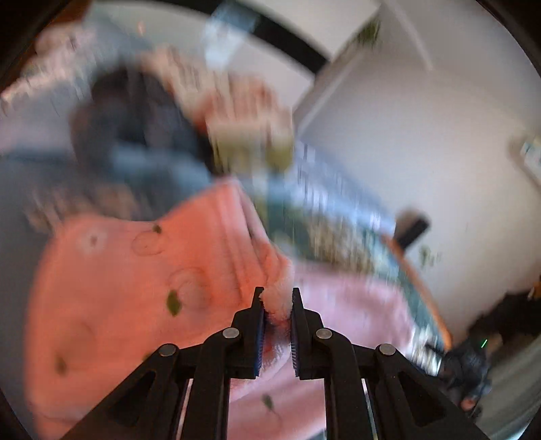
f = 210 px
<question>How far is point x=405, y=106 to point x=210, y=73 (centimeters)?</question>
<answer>about 256.5 centimeters</answer>
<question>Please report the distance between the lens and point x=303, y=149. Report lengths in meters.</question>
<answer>about 1.197 meters</answer>
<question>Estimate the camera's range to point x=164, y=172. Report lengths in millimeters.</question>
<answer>about 350 millimeters</answer>
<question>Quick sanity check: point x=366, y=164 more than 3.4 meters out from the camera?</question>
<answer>no</answer>
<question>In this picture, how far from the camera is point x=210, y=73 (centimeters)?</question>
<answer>about 29.1 centimeters</answer>
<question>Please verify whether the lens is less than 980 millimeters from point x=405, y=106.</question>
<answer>no</answer>
